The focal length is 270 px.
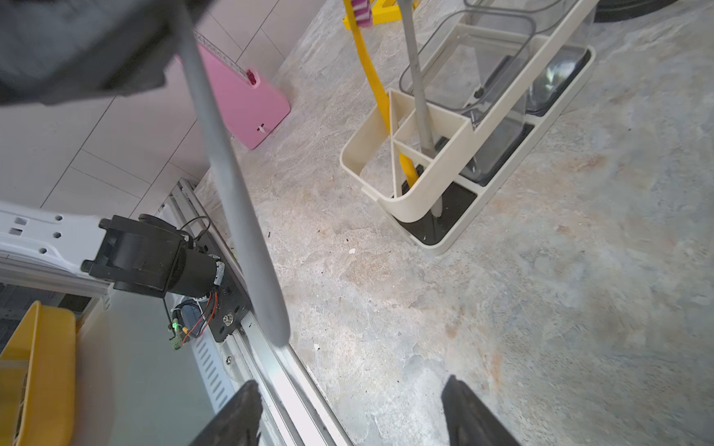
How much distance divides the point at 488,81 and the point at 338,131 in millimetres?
260

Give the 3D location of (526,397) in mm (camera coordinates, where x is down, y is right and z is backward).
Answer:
(126, 131, -207)

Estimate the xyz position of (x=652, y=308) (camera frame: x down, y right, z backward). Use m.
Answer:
(0.056, 0.208, -0.193)

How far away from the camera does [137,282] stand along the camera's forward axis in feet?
1.09

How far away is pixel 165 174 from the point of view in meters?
0.63

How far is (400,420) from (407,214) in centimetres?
17.8

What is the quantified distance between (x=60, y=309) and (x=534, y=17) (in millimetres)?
1000

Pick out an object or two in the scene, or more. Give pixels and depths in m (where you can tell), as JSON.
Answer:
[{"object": "grey toothbrush", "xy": [232, 181]}, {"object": "toothbrush holder", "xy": [422, 185], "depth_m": 0.191}, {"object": "marbled bench", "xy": [566, 315], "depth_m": 0.214}, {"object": "glossy yellow brush", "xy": [369, 72]}]

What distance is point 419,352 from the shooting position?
256 millimetres

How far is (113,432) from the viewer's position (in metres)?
0.43

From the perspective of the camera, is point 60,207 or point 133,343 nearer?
point 133,343

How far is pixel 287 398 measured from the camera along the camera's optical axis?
0.30 metres

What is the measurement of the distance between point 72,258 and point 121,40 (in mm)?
334

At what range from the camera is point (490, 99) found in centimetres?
19.1

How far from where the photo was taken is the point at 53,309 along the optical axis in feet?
2.04

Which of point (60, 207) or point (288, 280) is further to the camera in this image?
point (60, 207)

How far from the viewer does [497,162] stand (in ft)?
0.88
